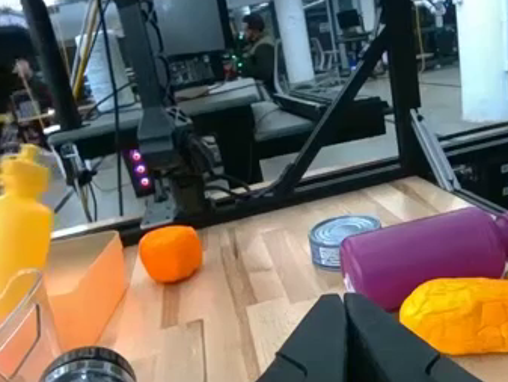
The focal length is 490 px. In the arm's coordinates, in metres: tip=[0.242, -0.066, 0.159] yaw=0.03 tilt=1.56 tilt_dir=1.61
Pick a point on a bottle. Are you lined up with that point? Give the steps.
Bottle: pixel (5, 237)
Spot straight below the gripper: below the picture
Offset right in the picture ≈ -0.302 m
Offset up in the picture ≈ 0.320 m
Picture right, in the arm's axes = (cos(yaw), sin(yaw)) = (cos(0.03), sin(0.03)) = (1.000, 0.030)
Picture up, in the arm's axes = (-sin(yaw), cos(yaw)) = (-0.030, 1.000)
Move = offset right * picture right + offset up * picture up = -0.302 * (1.000, 0.030) + 0.320 * (-0.030, 1.000) = (-0.312, 0.311) m
Goal = tip + move = (0.242, -0.066) + (-0.312, 0.311) = (-0.070, 0.245) m
Distance to move = sqrt((-0.312)^2 + 0.311^2) = 0.441 m
Lined up (within 0.02 m)? 0.441 >= 0.02, so no
